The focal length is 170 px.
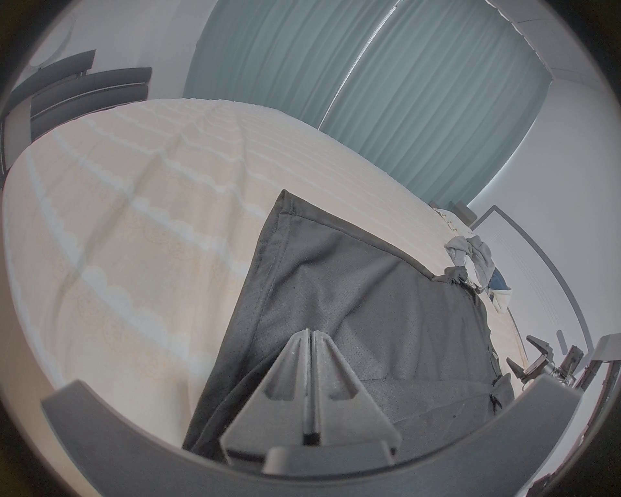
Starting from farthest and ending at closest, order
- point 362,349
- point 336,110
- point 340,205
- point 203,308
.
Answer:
point 336,110, point 340,205, point 362,349, point 203,308

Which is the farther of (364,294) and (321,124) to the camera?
(321,124)

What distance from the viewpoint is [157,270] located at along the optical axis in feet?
0.311

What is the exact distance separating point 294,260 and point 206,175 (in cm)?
15.7

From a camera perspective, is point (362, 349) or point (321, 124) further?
point (321, 124)

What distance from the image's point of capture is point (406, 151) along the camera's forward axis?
1252mm

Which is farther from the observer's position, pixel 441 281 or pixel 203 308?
pixel 441 281

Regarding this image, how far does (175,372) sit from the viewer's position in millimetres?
66

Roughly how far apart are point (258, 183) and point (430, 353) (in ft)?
1.044

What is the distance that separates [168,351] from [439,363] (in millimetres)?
271

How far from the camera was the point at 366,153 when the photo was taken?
1.353 m

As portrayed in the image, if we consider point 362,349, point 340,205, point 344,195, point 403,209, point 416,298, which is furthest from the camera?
point 403,209

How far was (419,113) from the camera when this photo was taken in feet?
3.299

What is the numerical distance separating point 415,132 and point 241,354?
5.812ft

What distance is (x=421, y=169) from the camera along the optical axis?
130.9 cm

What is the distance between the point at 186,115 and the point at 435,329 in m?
0.662

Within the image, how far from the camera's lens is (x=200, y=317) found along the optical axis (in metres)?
0.092

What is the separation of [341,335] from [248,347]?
70 mm

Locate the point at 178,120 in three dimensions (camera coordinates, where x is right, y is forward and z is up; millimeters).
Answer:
(-289, 251, 282)

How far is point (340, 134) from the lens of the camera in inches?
51.14

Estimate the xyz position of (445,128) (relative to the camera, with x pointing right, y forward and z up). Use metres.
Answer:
(1.189, 1.007, 1.058)

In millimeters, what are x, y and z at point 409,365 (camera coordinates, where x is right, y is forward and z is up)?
(99, 131, -116)

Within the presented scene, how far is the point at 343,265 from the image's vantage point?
0.183 m
